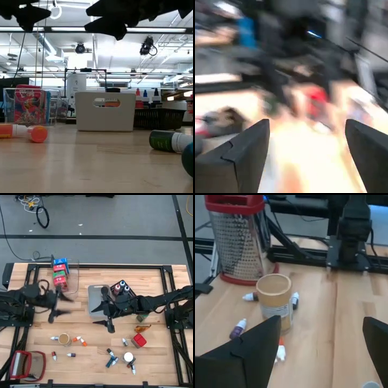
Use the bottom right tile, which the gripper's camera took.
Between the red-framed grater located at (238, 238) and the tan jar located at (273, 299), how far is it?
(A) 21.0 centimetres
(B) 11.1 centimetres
A
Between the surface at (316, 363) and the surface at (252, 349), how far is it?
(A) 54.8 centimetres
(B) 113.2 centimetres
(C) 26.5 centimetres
C
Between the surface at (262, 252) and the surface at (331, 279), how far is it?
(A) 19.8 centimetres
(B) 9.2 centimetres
A
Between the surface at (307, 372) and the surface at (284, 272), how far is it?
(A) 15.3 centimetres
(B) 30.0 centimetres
B
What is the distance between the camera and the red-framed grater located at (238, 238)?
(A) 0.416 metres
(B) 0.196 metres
A
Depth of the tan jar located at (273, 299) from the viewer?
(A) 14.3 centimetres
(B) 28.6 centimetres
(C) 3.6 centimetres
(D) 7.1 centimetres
B
